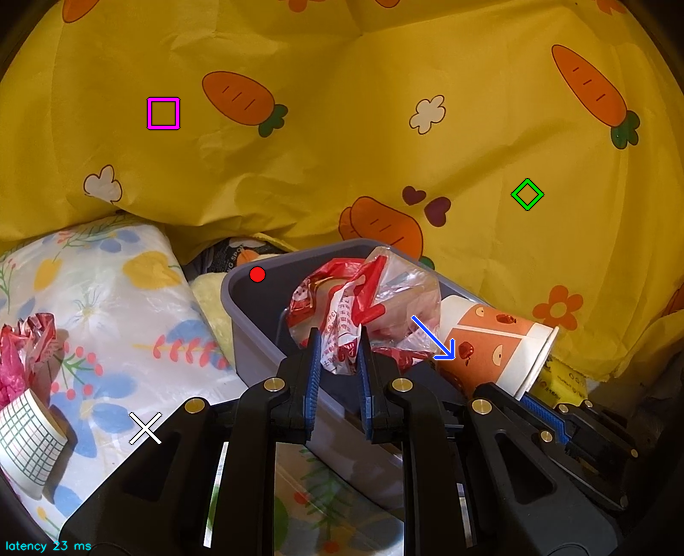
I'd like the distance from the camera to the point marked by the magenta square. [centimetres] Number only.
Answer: 26.3
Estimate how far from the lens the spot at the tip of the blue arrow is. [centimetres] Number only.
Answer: 13.7
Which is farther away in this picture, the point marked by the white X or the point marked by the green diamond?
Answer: point marked by the green diamond
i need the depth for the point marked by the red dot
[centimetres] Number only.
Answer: 20.7
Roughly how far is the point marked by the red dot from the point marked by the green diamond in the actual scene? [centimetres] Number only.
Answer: 35.2
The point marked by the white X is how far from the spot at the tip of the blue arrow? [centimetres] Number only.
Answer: 22.4
